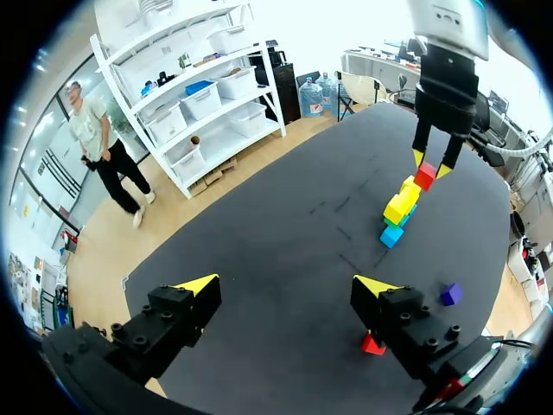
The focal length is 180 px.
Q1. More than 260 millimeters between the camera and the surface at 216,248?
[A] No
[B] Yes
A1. B

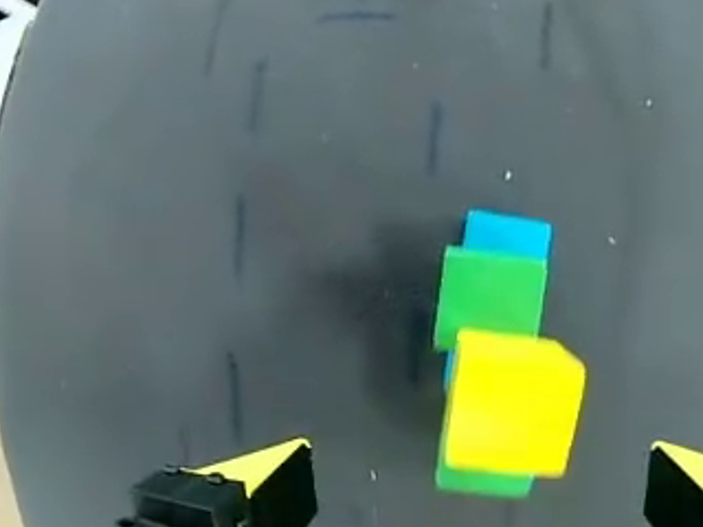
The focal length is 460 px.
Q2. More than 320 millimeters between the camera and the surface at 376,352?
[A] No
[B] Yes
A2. A

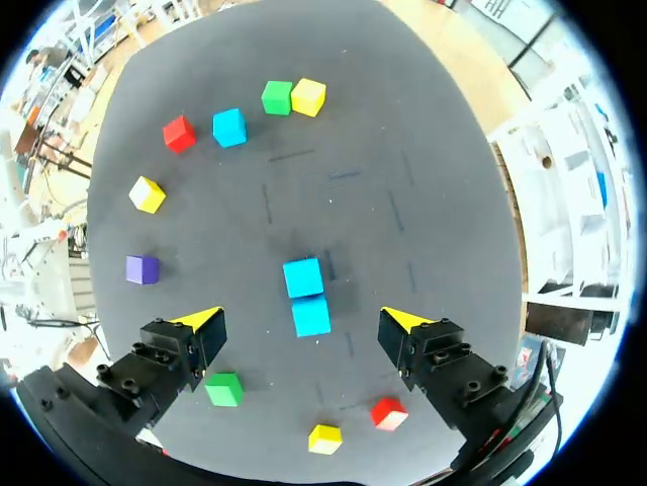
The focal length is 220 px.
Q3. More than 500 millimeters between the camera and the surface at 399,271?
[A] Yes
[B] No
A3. B

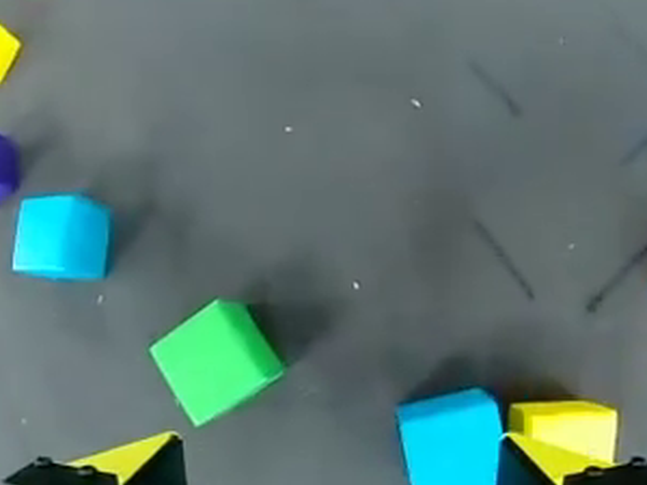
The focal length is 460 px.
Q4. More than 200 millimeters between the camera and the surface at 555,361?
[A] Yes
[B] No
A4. B

